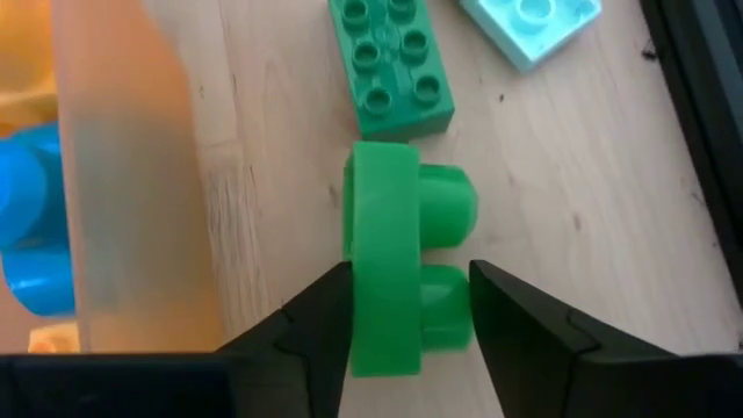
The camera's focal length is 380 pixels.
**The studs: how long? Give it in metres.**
0.022 meters

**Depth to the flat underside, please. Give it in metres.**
0.094 meters

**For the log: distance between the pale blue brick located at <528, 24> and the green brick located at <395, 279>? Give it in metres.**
0.097 meters

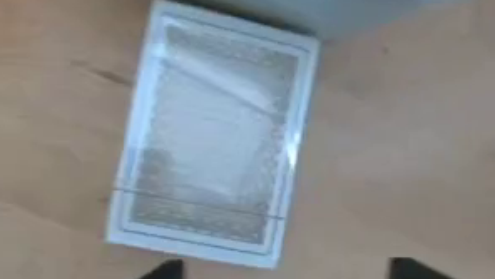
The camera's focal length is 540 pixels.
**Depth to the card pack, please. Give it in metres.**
0.230 meters

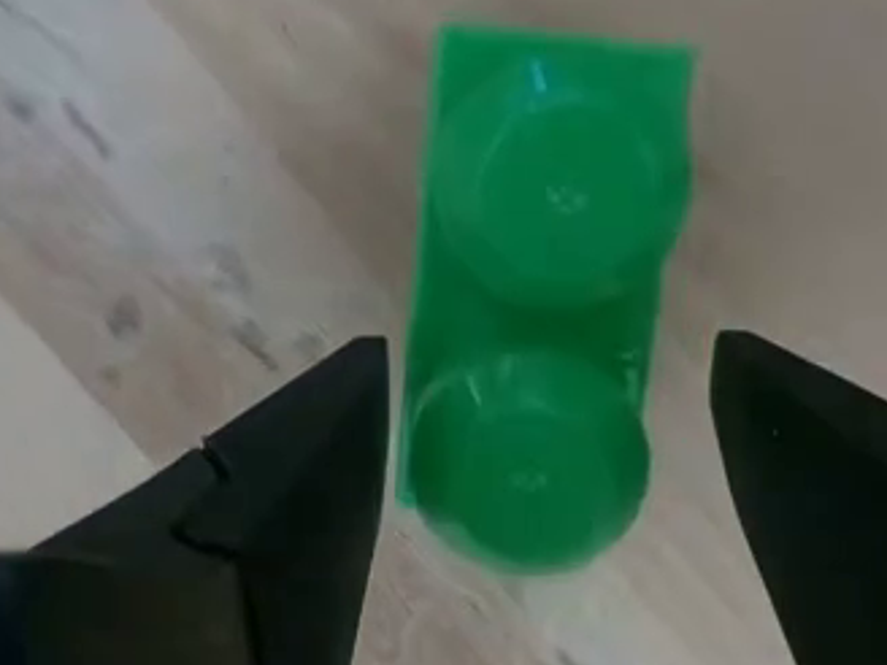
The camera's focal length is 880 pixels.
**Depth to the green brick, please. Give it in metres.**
0.095 meters

